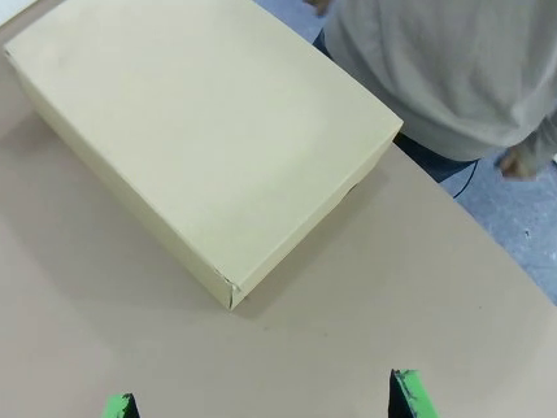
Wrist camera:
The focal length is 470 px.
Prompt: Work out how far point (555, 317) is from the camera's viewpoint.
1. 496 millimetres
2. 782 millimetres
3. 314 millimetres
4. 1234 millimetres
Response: 1

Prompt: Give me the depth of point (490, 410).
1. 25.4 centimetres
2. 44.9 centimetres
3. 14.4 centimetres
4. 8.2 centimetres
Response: 2

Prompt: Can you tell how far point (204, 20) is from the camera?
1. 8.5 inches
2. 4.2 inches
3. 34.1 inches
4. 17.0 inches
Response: 4

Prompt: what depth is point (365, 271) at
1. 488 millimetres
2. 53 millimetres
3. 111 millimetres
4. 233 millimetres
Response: 1

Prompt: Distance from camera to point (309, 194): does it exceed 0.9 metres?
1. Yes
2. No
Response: 2

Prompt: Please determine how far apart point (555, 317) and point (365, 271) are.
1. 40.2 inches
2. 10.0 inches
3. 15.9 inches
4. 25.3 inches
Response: 2

